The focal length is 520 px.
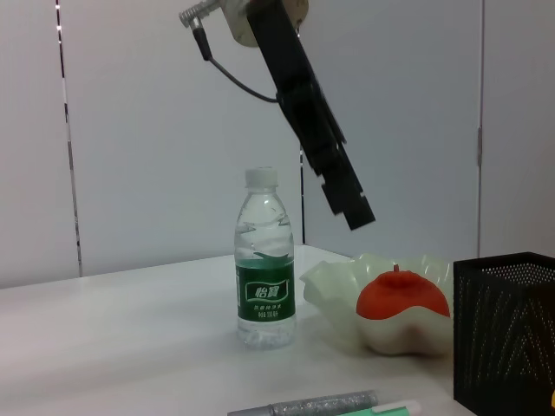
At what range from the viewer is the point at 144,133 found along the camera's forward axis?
880mm

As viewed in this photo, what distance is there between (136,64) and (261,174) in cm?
46.1

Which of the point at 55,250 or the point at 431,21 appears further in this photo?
the point at 55,250

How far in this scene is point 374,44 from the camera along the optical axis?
811mm

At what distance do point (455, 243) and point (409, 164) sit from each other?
0.135 metres

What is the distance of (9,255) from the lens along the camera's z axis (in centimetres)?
81.0

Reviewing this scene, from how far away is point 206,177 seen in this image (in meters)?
0.938

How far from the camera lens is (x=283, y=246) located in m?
0.516

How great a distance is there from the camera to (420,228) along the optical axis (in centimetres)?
76.2

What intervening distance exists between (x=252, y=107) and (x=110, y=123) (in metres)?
0.252

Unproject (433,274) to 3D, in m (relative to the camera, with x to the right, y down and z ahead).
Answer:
(0.178, 0.077, 0.627)

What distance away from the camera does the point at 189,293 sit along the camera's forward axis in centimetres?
73.0

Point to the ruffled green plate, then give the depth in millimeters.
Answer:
(347,291), 613 millimeters

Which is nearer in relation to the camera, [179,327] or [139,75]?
[179,327]

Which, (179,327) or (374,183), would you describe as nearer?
(179,327)

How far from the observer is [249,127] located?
963 millimetres

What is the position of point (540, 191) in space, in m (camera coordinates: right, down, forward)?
(0.289, -0.019, 0.596)

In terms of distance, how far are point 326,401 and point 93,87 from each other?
25.49 inches
